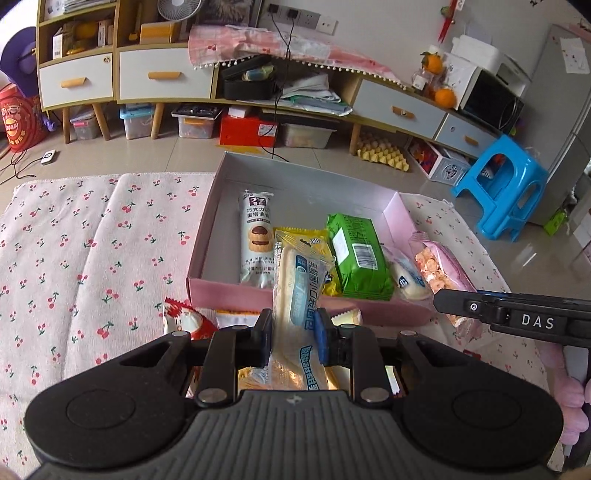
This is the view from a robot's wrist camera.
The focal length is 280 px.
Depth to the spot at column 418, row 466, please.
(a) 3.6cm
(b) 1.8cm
a
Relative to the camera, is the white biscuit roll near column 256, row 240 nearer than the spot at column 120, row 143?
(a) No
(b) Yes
b
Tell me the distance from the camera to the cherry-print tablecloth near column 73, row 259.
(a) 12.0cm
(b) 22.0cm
b
